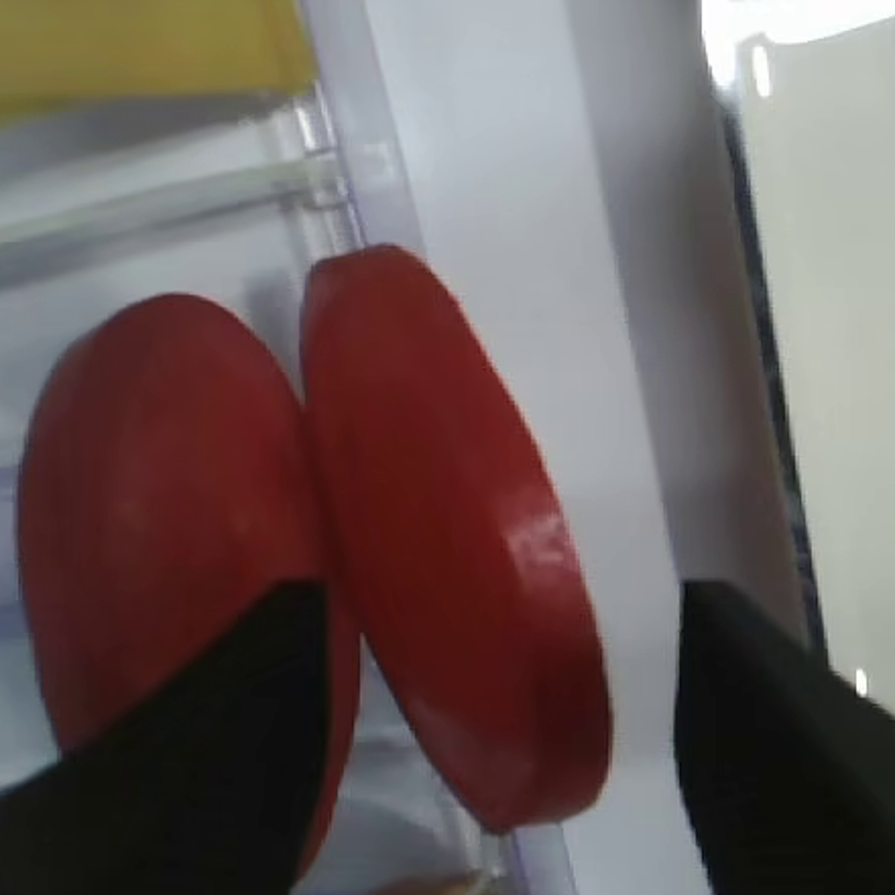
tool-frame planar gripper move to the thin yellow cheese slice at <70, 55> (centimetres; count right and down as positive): -5.4, -6.7
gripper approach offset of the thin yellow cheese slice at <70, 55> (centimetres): 3.1
